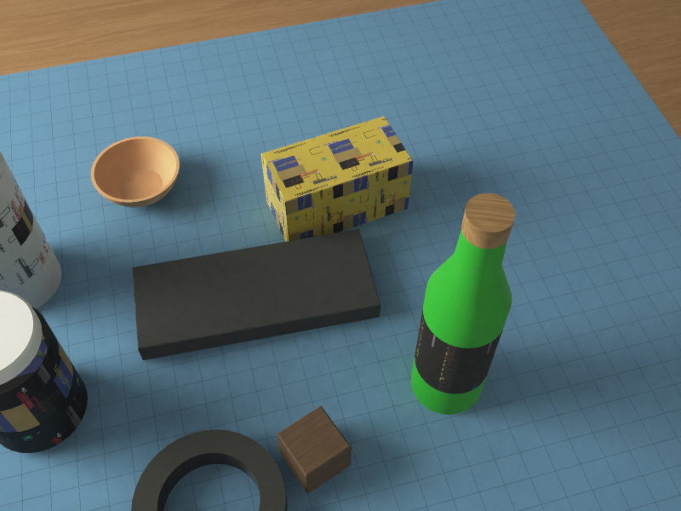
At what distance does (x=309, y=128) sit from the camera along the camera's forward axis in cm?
82.3

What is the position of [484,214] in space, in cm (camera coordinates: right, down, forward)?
(8.7, -2.5, 46.1)

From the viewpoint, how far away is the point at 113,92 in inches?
33.62

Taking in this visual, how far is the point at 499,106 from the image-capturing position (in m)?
0.843

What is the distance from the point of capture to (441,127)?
824 mm

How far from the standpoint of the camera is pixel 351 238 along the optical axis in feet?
2.333

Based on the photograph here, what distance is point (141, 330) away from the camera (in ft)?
2.147

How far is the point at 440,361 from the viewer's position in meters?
0.566

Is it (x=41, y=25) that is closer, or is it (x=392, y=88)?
(x=392, y=88)

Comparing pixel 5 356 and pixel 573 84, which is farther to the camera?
pixel 573 84

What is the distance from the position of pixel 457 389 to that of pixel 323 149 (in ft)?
0.838

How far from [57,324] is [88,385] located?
0.071 metres

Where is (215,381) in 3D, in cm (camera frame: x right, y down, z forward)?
(-10.6, 10.7, 65.1)

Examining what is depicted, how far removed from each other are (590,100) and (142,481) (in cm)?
61.0

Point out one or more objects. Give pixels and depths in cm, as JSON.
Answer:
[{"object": "bowl", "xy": [135, 171], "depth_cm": 78.1}, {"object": "bottle", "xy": [465, 311], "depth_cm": 51.2}]

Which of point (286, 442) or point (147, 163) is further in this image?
point (147, 163)

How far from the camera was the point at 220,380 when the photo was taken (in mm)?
651

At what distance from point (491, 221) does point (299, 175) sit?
0.270 meters
